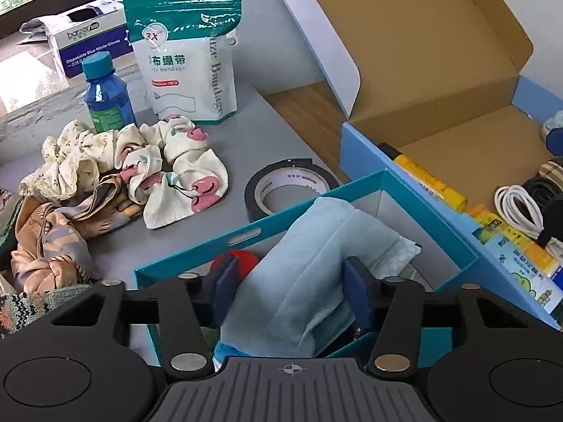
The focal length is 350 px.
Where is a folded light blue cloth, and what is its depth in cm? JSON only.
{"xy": [318, 255], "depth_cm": 14.7}
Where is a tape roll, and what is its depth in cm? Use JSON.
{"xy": [291, 186], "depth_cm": 26.5}
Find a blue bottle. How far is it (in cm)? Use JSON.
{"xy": [106, 98], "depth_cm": 27.7}
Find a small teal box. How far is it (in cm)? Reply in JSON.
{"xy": [425, 223], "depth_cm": 18.7}
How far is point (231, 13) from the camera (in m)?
0.281
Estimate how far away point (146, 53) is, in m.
0.304
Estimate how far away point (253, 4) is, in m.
0.390
